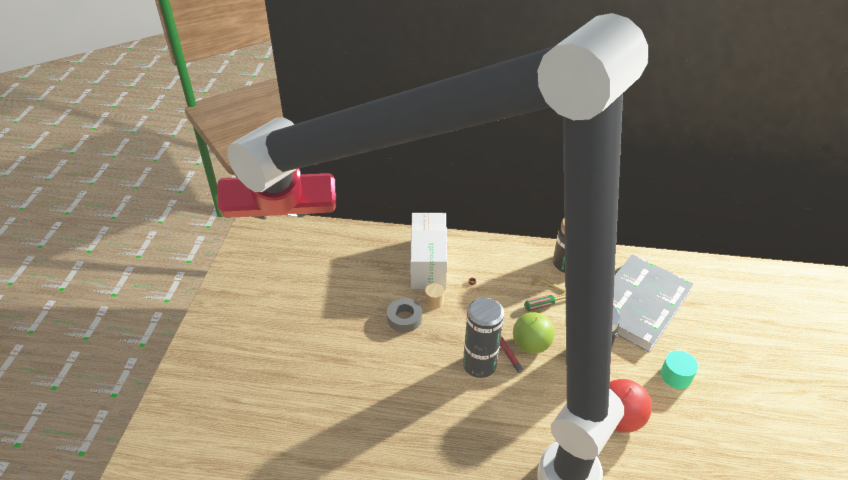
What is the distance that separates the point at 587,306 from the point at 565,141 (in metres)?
0.18

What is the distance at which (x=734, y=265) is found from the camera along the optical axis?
3.934ft

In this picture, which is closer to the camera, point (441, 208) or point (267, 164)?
point (267, 164)

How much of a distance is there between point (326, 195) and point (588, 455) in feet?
1.55

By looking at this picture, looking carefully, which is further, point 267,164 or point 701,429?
point 701,429

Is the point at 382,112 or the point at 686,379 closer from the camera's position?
the point at 382,112

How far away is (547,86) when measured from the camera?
523mm

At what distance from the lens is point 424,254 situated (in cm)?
111.3

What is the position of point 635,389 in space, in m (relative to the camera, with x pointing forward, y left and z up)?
(0.920, -0.298, -0.211)

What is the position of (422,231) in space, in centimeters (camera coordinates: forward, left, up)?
(115.5, 0.3, 1.5)

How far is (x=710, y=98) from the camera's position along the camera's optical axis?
4.506 feet

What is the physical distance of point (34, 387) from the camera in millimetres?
1833

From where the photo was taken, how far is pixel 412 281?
3.717 ft

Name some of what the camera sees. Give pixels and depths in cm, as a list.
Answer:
- screwdriver (541, 302): 110.6 cm
- book (647, 300): 110.5 cm

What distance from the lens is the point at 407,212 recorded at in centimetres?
169.9

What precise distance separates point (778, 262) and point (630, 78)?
0.87 meters

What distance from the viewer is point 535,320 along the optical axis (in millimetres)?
1017

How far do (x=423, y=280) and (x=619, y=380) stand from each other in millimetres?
366
